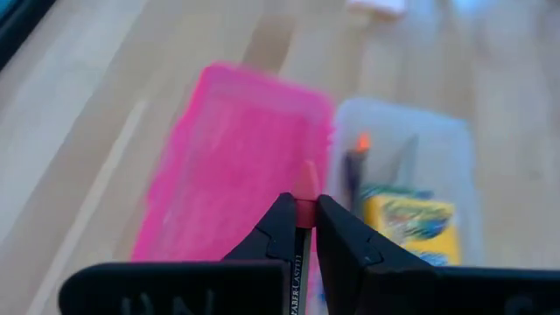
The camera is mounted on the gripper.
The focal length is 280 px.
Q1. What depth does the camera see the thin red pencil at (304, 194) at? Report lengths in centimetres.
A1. That's 10.2 centimeters.

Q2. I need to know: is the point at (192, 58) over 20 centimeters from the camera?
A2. Yep

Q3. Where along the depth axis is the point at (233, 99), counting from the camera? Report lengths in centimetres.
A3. Depth: 29.9 centimeters.

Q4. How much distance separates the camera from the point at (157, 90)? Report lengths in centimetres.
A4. Roughly 31.0 centimeters.

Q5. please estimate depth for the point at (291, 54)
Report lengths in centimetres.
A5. The point at (291, 54) sits about 34.6 centimeters away.

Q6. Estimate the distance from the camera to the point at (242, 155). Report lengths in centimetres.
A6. It's about 28.2 centimeters away.

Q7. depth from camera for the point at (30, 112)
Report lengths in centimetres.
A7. About 28.7 centimeters.

